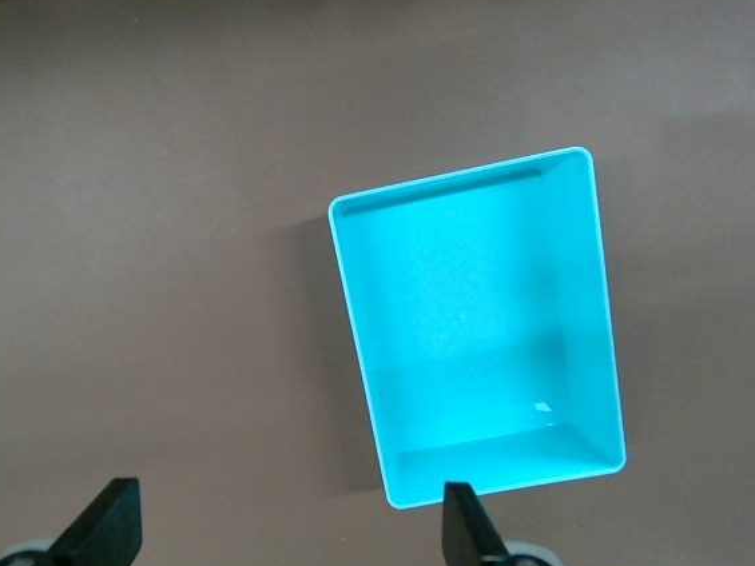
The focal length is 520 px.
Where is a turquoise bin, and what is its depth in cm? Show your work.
Position in the image: (475, 279)
Opposite edges: (358, 356), (608, 306)
Apparent size = √((608 - 358)² + (356 - 306)²) = 255 px
Actual size ≈ 26.3 cm
Distance = focal length · actual size / apparent size = 520 · 26.3 / 255 = 53.6 cm
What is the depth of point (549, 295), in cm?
57.5
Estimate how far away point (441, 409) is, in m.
0.604
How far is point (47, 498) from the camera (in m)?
0.649
